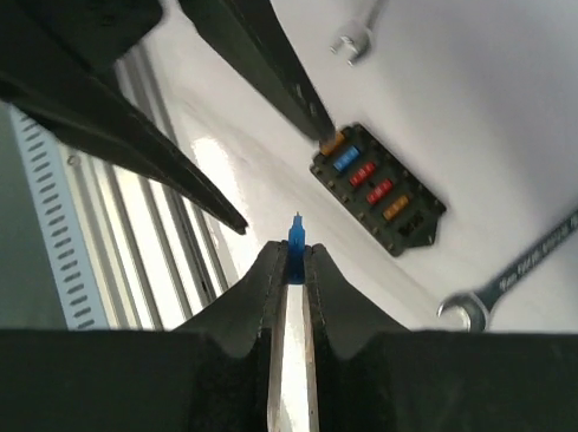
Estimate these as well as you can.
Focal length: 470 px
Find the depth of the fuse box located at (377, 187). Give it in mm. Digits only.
315
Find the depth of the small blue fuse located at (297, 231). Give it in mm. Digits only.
142
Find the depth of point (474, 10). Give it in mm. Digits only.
334
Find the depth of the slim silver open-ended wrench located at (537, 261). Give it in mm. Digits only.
307
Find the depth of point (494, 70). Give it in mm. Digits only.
327
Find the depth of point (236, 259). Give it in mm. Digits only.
378
